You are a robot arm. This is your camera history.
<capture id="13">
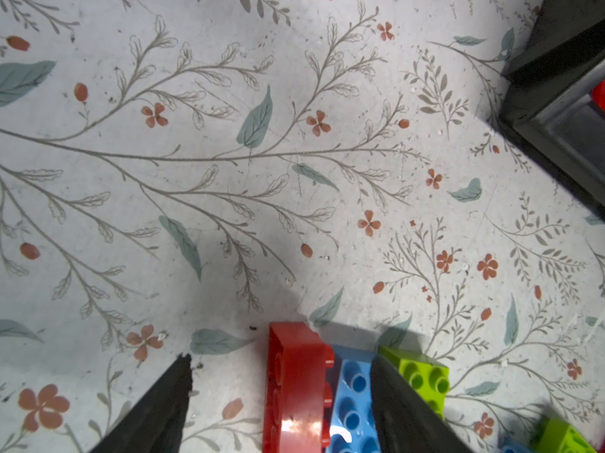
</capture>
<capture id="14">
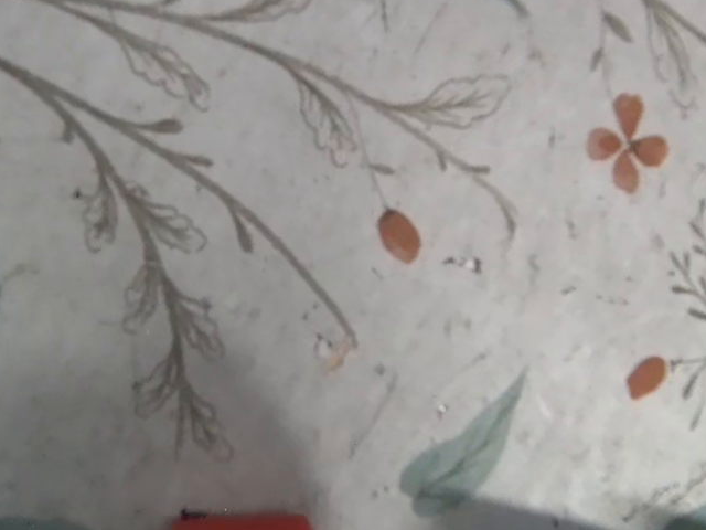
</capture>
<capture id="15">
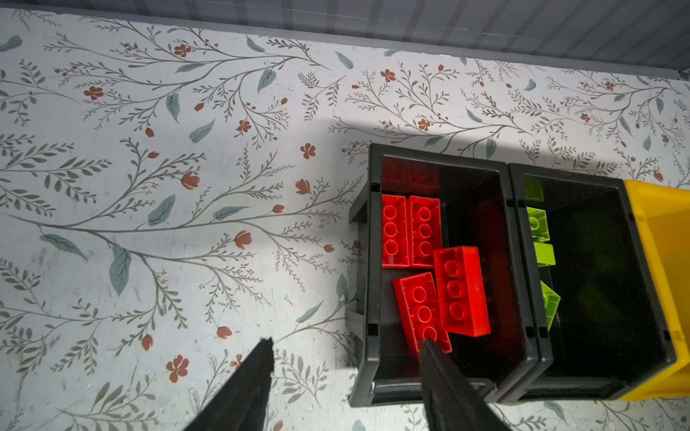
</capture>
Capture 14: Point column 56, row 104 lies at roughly nine centimetres from the camera.
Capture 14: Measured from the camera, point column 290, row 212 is eleven centimetres away.
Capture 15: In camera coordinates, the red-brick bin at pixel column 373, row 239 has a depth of sixteen centimetres.
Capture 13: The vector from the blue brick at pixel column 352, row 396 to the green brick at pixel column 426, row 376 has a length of four centimetres.
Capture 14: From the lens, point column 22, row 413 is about nine centimetres away.
